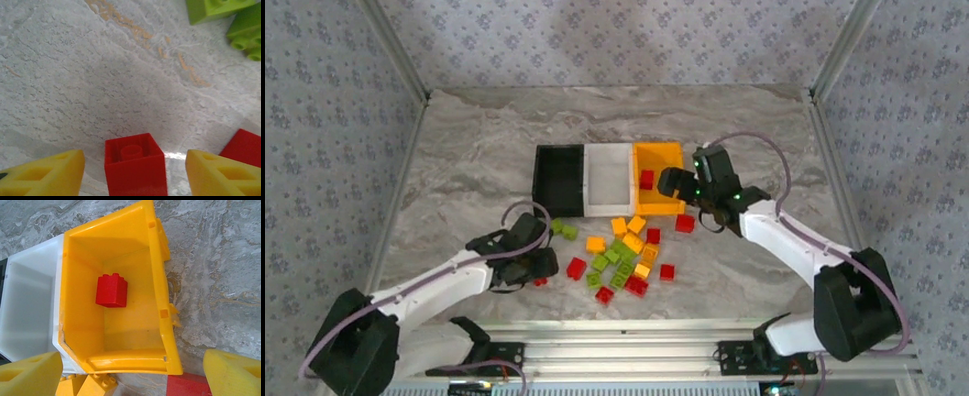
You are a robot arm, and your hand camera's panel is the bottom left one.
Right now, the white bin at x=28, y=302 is 24 centimeters from the gripper tips.
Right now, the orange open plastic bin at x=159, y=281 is 7 centimeters from the gripper tips.
